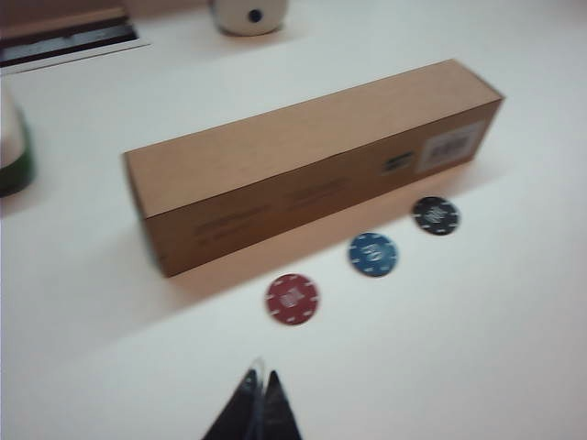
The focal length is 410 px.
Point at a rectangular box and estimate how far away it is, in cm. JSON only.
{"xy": [303, 156], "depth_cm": 29.1}
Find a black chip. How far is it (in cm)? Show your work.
Position in the image: (436, 214)
Edges: (412, 215), (459, 215)
Span in pixels = 459 - 412 = 47 px
Real span ≈ 4.0 cm
Distance = focal length * real span / span in pixels = 410 * 4.0 / 47 = 34.9 cm
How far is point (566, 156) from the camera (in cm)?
39.9
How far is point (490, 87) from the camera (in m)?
0.348
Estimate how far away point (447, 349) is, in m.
0.281
